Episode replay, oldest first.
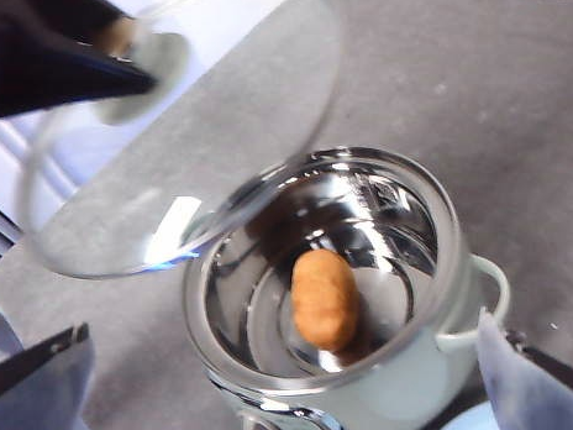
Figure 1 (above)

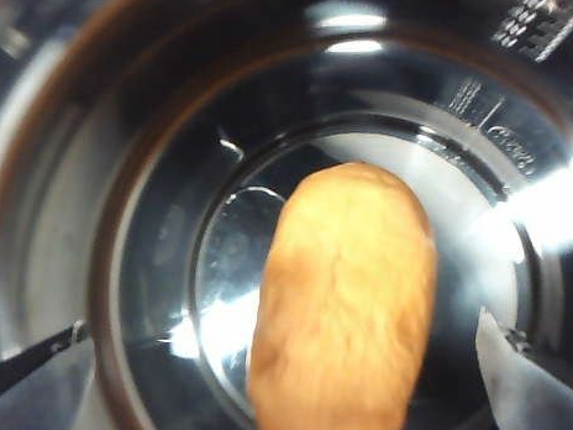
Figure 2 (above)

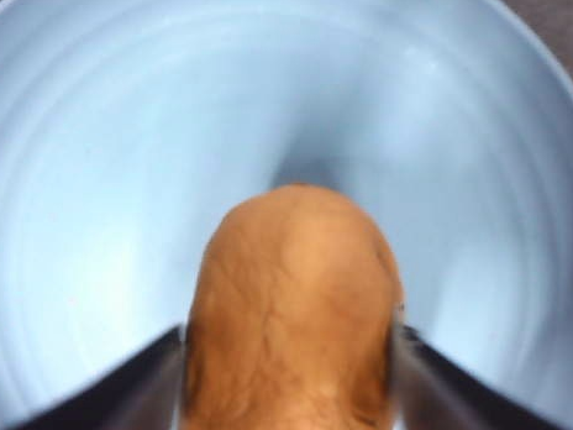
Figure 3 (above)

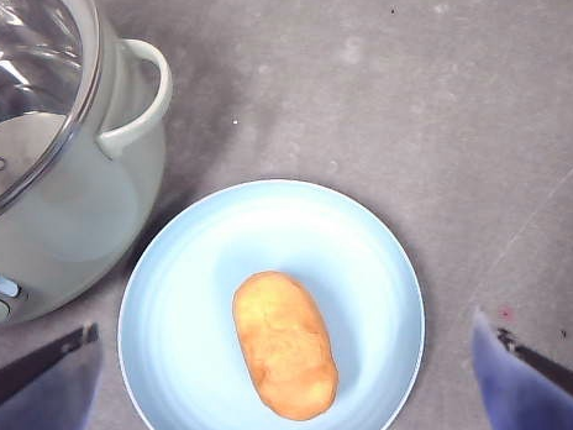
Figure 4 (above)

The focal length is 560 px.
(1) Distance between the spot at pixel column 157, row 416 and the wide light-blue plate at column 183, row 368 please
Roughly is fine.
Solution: 3cm
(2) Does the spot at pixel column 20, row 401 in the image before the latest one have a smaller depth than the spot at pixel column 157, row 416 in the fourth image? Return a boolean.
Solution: true
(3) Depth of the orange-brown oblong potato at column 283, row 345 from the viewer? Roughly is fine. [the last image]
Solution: 32cm
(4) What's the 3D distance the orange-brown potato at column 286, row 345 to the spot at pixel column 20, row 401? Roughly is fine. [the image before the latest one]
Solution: 10cm
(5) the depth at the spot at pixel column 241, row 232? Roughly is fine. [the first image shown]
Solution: 51cm
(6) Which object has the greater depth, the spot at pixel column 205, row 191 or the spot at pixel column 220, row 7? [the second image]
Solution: the spot at pixel column 205, row 191
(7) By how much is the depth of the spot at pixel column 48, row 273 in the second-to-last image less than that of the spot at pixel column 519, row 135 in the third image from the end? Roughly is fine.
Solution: 4cm
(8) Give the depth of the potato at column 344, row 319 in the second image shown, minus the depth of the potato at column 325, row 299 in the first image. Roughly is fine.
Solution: -31cm
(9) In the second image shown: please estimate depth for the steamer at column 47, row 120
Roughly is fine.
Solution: 14cm
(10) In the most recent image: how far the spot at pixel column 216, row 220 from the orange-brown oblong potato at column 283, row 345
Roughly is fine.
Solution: 12cm
